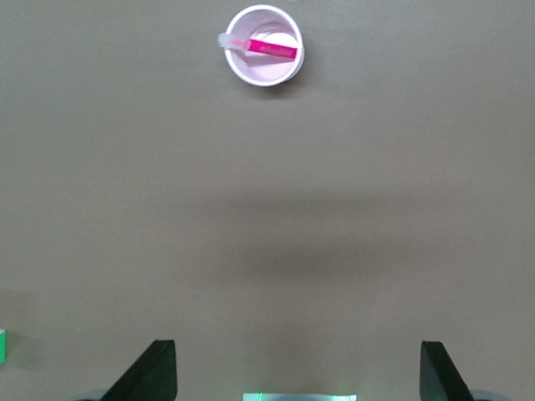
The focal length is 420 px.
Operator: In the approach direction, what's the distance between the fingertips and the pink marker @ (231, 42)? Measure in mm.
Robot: 326 millimetres from the fingertips.
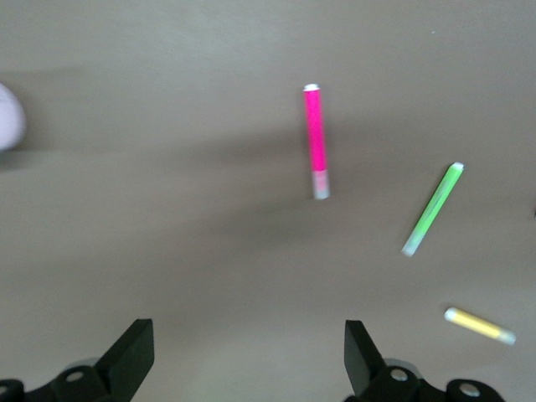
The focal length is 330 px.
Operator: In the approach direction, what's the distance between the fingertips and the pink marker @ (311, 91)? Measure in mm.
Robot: 209 millimetres from the fingertips.
